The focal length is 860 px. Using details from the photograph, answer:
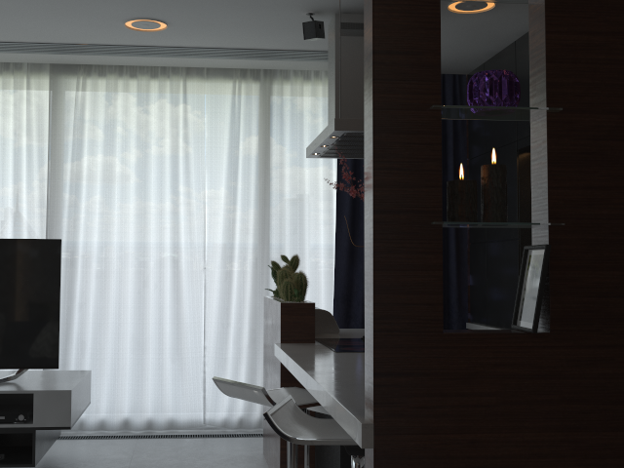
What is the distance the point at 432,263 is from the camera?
2166 millimetres

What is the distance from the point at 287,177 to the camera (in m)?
6.21

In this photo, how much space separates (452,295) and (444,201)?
2.26ft

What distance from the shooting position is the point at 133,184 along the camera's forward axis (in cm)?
606

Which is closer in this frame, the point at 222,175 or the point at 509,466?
the point at 509,466

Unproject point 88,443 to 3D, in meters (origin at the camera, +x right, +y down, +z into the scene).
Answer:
(-1.45, 1.36, 5.57)

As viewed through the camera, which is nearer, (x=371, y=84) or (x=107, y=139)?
(x=371, y=84)

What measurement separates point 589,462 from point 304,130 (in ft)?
14.2

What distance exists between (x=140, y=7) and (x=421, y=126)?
289cm

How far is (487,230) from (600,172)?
143 inches

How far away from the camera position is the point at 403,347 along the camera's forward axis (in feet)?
7.04

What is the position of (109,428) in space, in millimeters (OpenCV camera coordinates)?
(-1395, 1339, 5915)

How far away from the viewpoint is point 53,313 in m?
4.62

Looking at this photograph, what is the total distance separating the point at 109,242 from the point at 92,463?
1615mm

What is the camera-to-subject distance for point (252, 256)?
6.15 meters

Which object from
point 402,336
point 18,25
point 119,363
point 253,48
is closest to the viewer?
point 402,336

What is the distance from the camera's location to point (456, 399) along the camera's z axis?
85.0 inches

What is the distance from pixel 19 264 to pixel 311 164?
2347mm

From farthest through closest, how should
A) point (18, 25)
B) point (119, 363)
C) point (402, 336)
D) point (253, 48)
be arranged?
point (119, 363) > point (253, 48) > point (18, 25) > point (402, 336)

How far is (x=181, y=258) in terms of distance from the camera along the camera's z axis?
6065 millimetres

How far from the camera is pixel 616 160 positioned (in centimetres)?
224

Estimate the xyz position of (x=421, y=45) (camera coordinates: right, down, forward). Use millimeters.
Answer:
(277, -478, 2183)

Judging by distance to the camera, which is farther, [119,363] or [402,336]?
[119,363]
